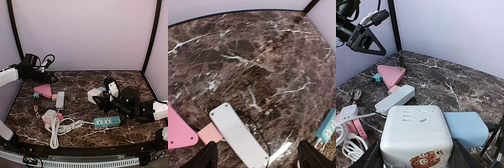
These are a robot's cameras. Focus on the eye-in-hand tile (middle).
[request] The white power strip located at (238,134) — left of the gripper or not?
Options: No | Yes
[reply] Yes
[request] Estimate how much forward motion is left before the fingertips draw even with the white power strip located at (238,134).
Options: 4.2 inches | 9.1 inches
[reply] 4.2 inches
